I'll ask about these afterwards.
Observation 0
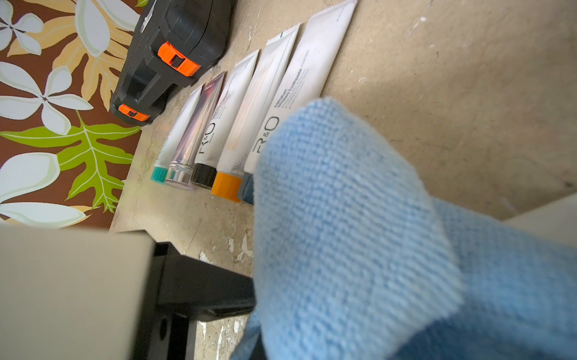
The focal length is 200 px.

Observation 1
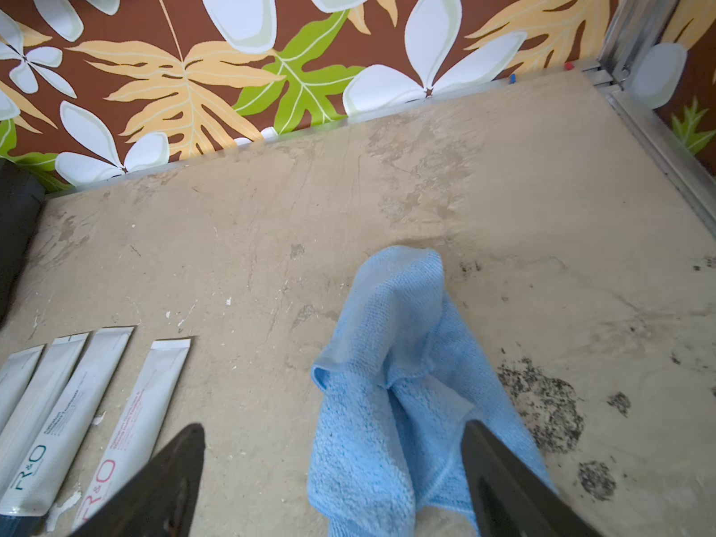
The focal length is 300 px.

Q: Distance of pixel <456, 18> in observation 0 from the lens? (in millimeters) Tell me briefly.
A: Somewhere near 112 millimeters.
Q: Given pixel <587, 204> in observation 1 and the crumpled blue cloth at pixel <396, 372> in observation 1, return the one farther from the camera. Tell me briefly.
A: Pixel <587, 204> in observation 1, I'd say.
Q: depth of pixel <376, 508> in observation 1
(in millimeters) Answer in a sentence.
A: The camera is 171 millimeters from pixel <376, 508> in observation 1.
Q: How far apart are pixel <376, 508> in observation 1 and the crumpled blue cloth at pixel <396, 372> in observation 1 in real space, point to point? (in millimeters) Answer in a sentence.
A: They're about 70 millimeters apart.
